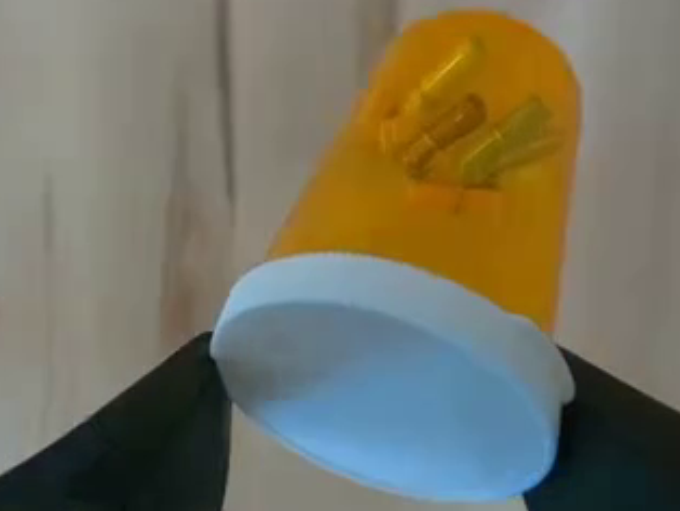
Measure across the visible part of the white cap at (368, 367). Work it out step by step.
Real span ≈ 4.2 cm
Endpoints: (223, 309), (555, 442)
Span in pixels = √((555 - 223)² + (442 - 309)²) = 358 px
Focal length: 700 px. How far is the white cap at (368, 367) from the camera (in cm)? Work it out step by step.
Depth = focal length · real span / span in pixels = 700 · 4.2 / 358 = 8.2 cm
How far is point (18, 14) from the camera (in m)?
0.20
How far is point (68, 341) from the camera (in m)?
0.22
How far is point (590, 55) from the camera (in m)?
0.18
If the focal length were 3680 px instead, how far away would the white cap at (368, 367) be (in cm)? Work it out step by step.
Depth = focal length · real span / span in pixels = 3680 · 4.2 / 358 = 43.2 cm
